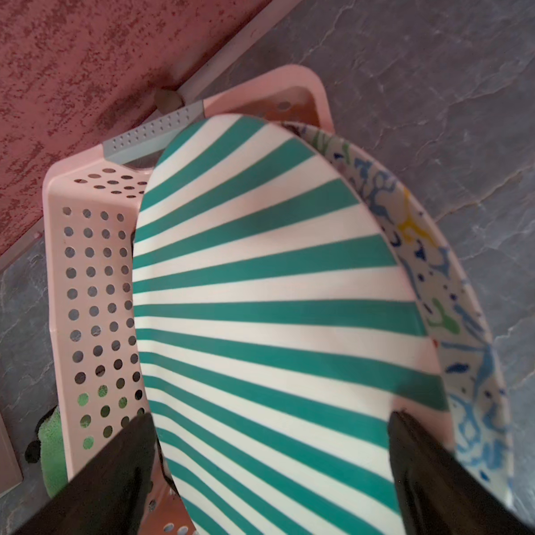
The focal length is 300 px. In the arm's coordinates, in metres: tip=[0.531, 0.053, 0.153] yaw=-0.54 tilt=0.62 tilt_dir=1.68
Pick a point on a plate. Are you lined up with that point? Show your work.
Plate: at (285, 346)
Going straight down, the gripper lands at: (298, 395)
Gap right in the image ≈ -0.006 m
Gap up in the image ≈ 0.018 m
Image right, in the arm's axes = (cos(yaw), sin(yaw)) = (cos(-0.54), sin(-0.54)) = (0.858, -0.514)
Image up, in the arm's axes = (-sin(yaw), cos(yaw)) = (0.514, 0.858)
Move = gap right × image right + gap up × image up = -0.006 × (0.858, -0.514) + 0.018 × (0.514, 0.858) = (0.004, 0.019) m
Goal = tip + move = (0.531, 0.053) + (0.004, 0.019) = (0.535, 0.072) m
Distance to move = √(0.004² + 0.019²) = 0.019 m
Lined up (within 0.02 m)? 0.019 < 0.02, so yes
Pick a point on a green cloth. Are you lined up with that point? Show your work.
Green cloth: at (53, 465)
Going straight down, the gripper lands at: (298, 395)
Gap right in the image ≈ -0.262 m
Gap up in the image ≈ -0.128 m
Image right, in the arm's axes = (cos(yaw), sin(yaw)) = (cos(-0.54), sin(-0.54)) = (0.858, -0.514)
Image up, in the arm's axes = (-sin(yaw), cos(yaw)) = (0.514, 0.858)
Move = gap right × image right + gap up × image up = -0.262 × (0.858, -0.514) + (-0.128) × (0.514, 0.858) = (-0.291, 0.025) m
Goal = tip + move = (0.531, 0.053) + (-0.291, 0.025) = (0.240, 0.078) m
Distance to move = √((-0.291)² + 0.025²) = 0.292 m
Lined up (within 0.02 m)? 0.292 ≥ 0.02, so no
